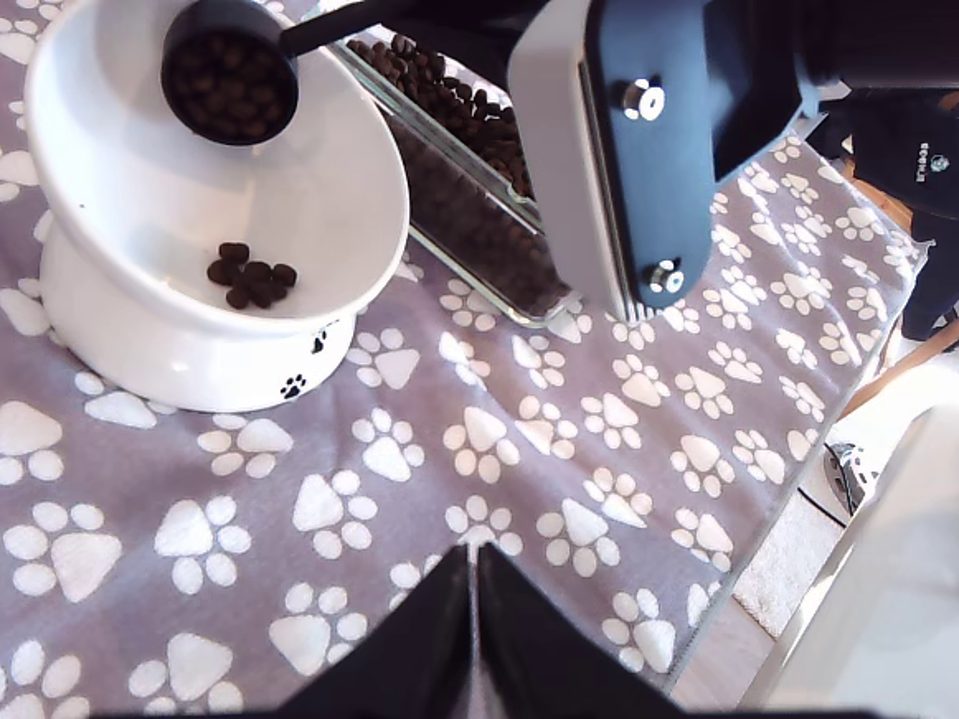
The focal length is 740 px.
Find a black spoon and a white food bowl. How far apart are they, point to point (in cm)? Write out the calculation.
Black spoon: pixel (228, 75), depth ≈ 25.8 cm
White food bowl: pixel (124, 198), depth ≈ 25.5 cm
Gap across the image ≈ 5.5 cm
Depth gap = 25.8 − 25.5 = 0.3 cm
Distance = √(gap across the image² + depth gap²) = √(5.5² + 0.3²) = 5.5 cm
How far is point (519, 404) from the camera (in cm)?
33.9
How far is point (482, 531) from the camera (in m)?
0.293
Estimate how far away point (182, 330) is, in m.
0.244
